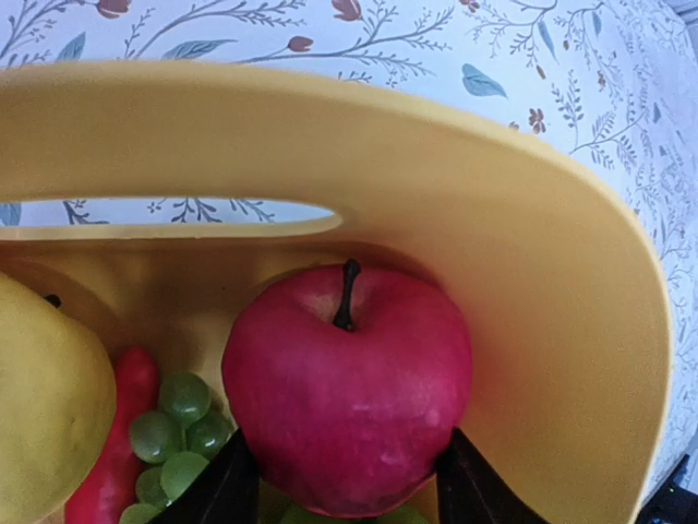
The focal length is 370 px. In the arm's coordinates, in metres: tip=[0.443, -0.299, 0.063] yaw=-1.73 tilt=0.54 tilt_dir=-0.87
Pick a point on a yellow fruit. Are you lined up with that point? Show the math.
Yellow fruit: at (57, 376)
Where the gripper would land: (346, 445)
Gap right in the image ≈ -0.073 m
Gap up in the image ≈ 0.026 m
Image right, in the arm's axes = (cos(yaw), sin(yaw)) = (cos(-1.73), sin(-1.73)) = (-0.159, -0.987)
Image up, in the arm's axes = (-sin(yaw), cos(yaw)) = (0.987, -0.159)
Move = gap right * image right + gap up * image up = -0.073 * (-0.159, -0.987) + 0.026 * (0.987, -0.159) = (0.037, 0.068) m
Target = tip + move = (0.443, -0.299) + (0.037, 0.068) = (0.480, -0.231) m
Distance to move = sqrt(0.037^2 + 0.068^2) = 0.077 m
Lined up (within 0.02 m)? 0.077 >= 0.02, so no
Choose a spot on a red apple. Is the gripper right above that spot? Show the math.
Red apple: at (347, 399)
Where the gripper would land: (346, 445)
Gap right in the image ≈ -0.007 m
Gap up in the image ≈ 0.023 m
Image right, in the arm's axes = (cos(yaw), sin(yaw)) = (cos(-1.73), sin(-1.73)) = (-0.159, -0.987)
Image up, in the arm's axes = (-sin(yaw), cos(yaw)) = (0.987, -0.159)
Move = gap right * image right + gap up * image up = -0.007 * (-0.159, -0.987) + 0.023 * (0.987, -0.159) = (0.024, 0.003) m
Target = tip + move = (0.443, -0.299) + (0.024, 0.003) = (0.467, -0.296) m
Distance to move = sqrt(0.024^2 + 0.003^2) = 0.024 m
Lined up (within 0.02 m)? 0.024 >= 0.02, so no
